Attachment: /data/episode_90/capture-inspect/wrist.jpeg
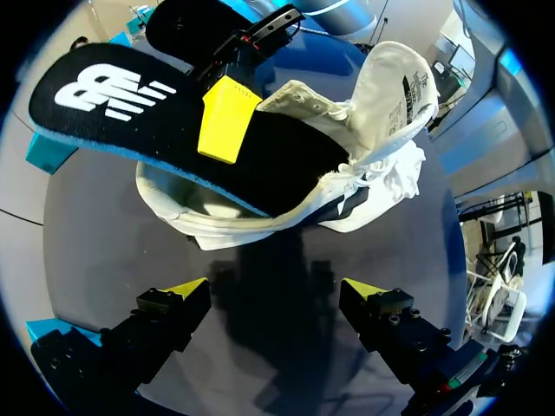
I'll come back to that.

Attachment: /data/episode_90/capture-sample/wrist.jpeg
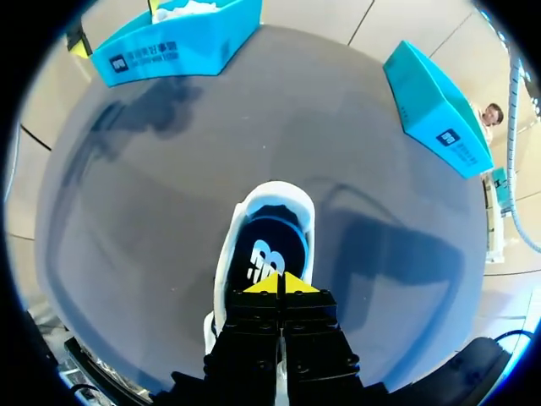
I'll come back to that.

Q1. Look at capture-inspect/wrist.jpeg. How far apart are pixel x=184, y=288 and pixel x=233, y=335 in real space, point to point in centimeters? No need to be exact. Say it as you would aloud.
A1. Thirteen centimetres

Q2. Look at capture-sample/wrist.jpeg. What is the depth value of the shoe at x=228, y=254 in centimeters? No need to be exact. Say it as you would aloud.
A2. Thirteen centimetres

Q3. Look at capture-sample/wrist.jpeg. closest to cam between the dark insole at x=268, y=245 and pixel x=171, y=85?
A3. The dark insole at x=268, y=245

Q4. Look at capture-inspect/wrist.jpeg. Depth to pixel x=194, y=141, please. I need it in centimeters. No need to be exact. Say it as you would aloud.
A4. Seven centimetres

